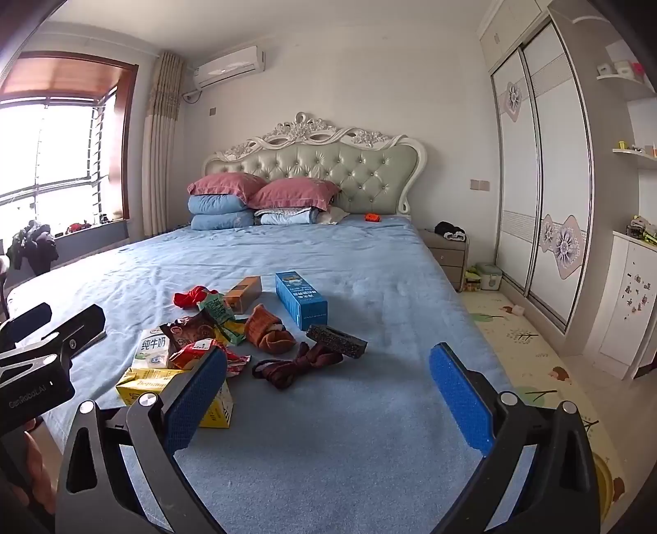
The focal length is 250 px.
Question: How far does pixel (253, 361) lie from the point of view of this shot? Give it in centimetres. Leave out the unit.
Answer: 30.7

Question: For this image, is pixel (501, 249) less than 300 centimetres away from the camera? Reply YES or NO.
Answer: YES

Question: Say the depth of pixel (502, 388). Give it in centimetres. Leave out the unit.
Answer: 23.4

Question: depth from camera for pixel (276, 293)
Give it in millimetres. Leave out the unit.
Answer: 539

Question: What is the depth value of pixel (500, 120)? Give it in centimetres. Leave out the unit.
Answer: 153.4

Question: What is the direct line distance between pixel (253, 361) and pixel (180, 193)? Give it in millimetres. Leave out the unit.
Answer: 2689

